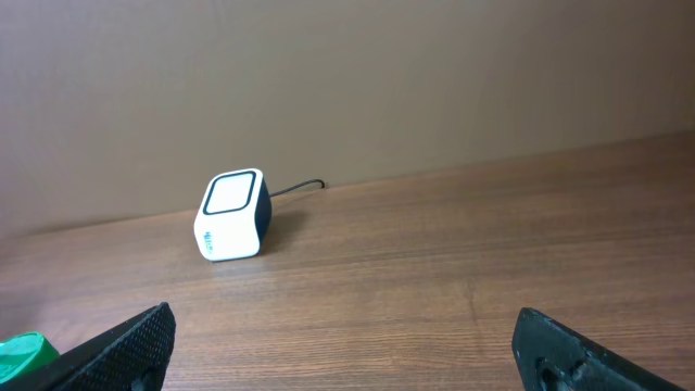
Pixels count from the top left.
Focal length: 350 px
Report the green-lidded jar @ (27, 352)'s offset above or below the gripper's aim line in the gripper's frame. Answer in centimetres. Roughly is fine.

down 16

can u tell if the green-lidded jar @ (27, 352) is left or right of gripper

left

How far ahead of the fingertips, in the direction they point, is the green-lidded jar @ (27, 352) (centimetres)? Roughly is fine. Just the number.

13

